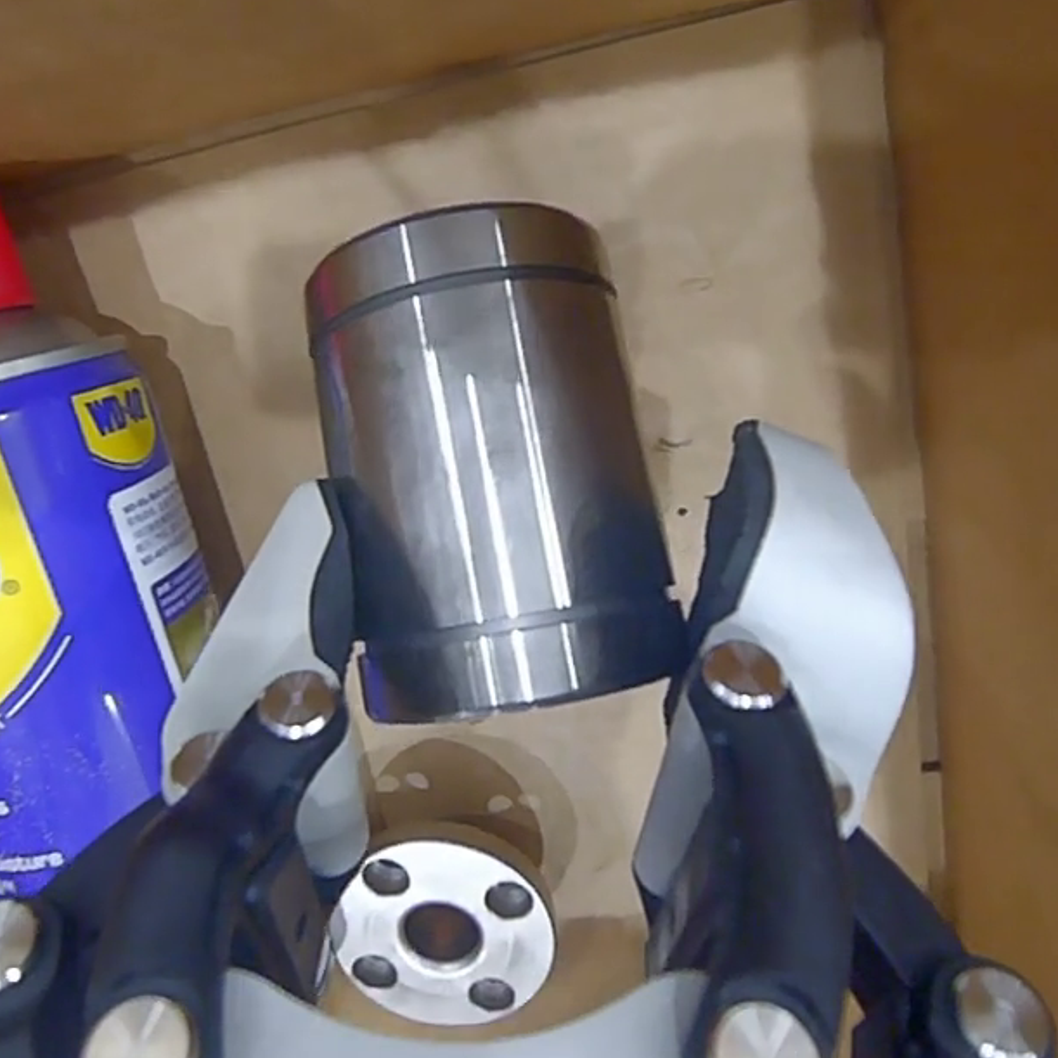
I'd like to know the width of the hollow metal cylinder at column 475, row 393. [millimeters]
Width-wise, the hollow metal cylinder at column 475, row 393 comes in at 42 millimeters.

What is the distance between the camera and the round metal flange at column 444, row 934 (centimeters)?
The round metal flange at column 444, row 934 sits 20.4 centimeters from the camera.

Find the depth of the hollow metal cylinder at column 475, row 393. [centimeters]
The hollow metal cylinder at column 475, row 393 has a depth from the camera of 10.8 centimeters.

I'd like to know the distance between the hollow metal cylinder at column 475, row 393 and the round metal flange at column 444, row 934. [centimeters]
Straight-line distance, the hollow metal cylinder at column 475, row 393 to the round metal flange at column 444, row 934: 15.5 centimeters.

